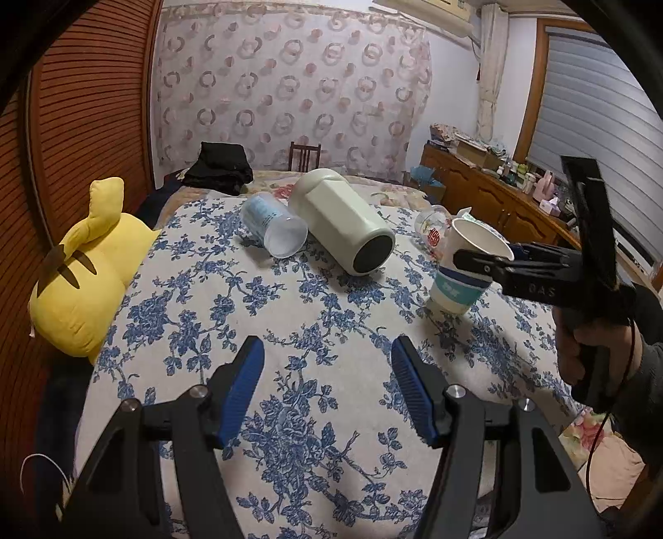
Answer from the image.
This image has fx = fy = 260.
How much more distant from the viewpoint is the spot at pixel (142, 226) than the spot at pixel (364, 438)? (in centimeters)

34.6

What's the as-the-crow-flies distance from the spot at pixel (417, 144) to the spot at pixel (196, 169)? (in centimeters)

189.7

What's the difference between how far the spot at pixel (417, 144) is and how far the spot at pixel (514, 139) is from the camera? (in centimeters)

60.6

Looking at this photo, what's the depth of the spot at pixel (196, 169)? (in centimeters)

100.5

